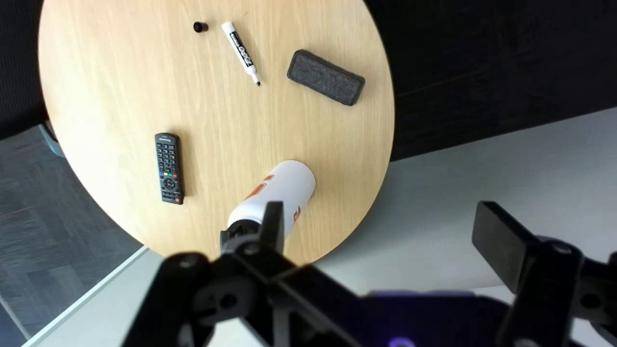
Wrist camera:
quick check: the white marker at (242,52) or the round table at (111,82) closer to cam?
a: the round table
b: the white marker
b
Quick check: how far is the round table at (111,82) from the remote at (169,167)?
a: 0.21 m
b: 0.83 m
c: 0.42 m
a
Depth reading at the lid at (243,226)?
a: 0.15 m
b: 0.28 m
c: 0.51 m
c
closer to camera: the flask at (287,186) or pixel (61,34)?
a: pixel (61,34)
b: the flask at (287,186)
b
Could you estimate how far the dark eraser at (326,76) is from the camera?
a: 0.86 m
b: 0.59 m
b
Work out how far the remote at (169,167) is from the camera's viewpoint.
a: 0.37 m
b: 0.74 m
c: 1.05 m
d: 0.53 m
b
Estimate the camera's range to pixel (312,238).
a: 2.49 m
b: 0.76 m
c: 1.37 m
b
